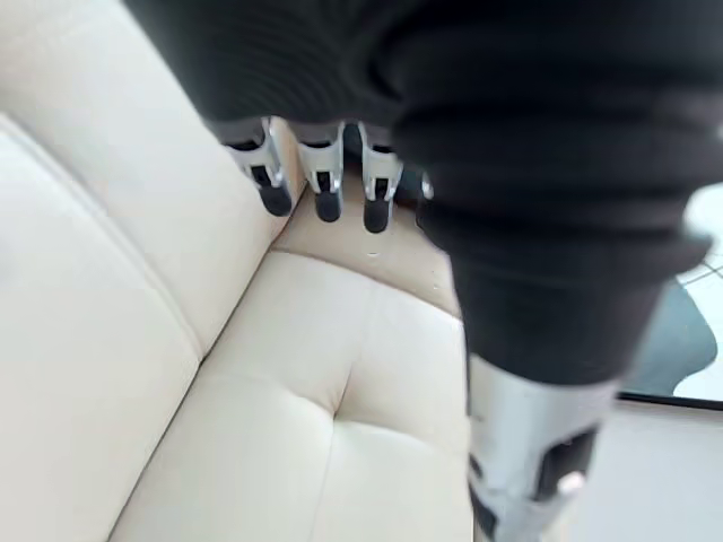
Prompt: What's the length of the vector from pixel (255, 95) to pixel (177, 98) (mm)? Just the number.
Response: 277

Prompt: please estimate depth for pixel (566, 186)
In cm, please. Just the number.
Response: 4.6

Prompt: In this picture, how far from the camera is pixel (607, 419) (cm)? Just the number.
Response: 58.8

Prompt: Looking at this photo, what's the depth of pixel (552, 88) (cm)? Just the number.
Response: 4.1

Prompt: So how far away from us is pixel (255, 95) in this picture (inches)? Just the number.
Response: 2.6

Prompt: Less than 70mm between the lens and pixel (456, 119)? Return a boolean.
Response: true

